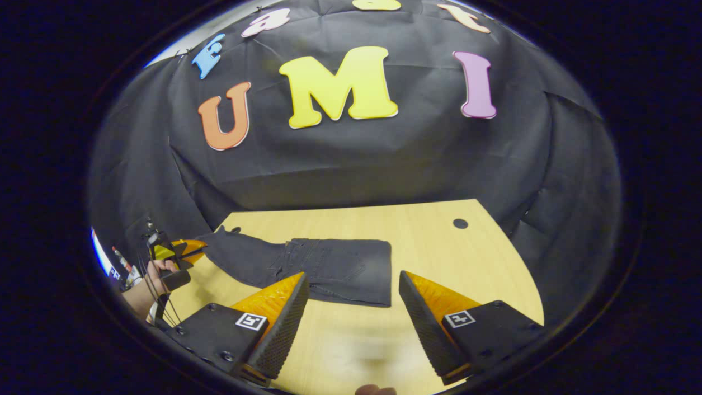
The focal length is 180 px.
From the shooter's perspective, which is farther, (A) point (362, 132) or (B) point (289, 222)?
(B) point (289, 222)

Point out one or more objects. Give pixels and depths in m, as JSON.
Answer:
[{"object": "table", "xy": [441, 249], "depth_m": 0.436}, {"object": "jeans", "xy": [306, 265], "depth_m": 0.421}]

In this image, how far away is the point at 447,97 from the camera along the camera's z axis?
416 mm

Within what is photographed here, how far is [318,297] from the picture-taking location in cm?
35.0

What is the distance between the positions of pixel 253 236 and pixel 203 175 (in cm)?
47.7

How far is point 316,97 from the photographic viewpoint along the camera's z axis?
1.565ft

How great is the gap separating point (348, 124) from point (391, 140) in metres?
0.143

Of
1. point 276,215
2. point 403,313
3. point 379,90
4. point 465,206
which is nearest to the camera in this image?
point 403,313

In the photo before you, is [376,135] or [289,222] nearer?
[376,135]

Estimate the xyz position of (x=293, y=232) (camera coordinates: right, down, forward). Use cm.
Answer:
(-19.8, 13.6, 58.8)

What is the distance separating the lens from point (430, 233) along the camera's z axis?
1.640ft

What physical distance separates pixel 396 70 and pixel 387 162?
0.355m

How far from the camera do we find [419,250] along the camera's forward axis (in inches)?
17.70

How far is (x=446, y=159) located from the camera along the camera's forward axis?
0.545m

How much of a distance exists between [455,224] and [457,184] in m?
0.196

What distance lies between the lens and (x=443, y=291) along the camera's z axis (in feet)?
0.313

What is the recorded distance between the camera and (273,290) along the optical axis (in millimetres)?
104

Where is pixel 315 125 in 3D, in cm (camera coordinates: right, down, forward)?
(-11.6, -26.4, 52.9)
